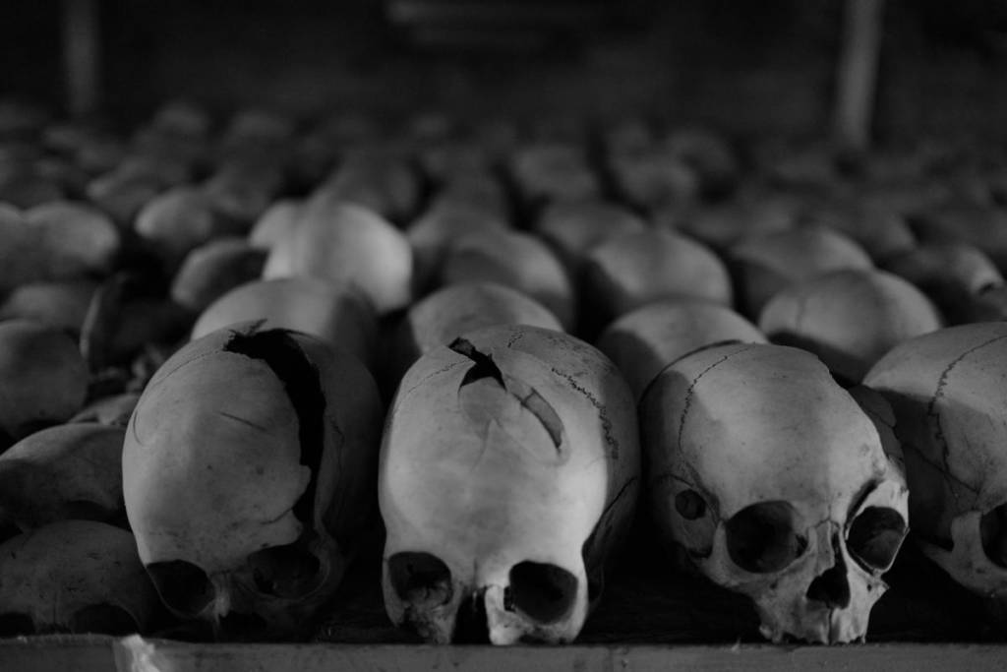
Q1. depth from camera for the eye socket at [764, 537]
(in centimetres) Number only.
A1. 78.9

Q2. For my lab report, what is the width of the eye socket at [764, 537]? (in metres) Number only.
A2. 0.038

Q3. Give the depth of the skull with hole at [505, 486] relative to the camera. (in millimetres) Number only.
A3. 732

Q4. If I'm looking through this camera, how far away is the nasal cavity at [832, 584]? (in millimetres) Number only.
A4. 757

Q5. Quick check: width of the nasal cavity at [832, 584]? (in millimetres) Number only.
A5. 20

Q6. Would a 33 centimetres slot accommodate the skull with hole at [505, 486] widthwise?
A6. Yes

